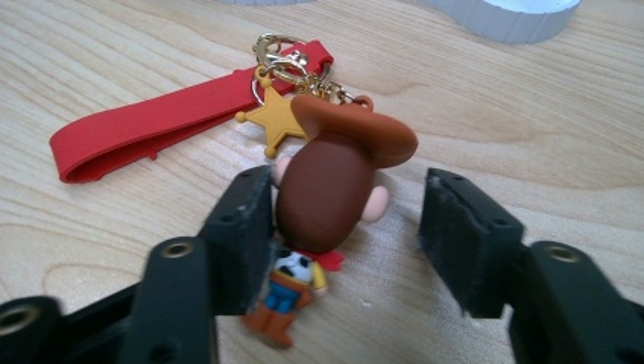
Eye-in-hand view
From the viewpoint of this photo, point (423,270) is 102 mm away.
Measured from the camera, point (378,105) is 132 mm away.
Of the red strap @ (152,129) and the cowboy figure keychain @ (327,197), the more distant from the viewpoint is the red strap.
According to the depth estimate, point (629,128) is 126 mm from the camera.
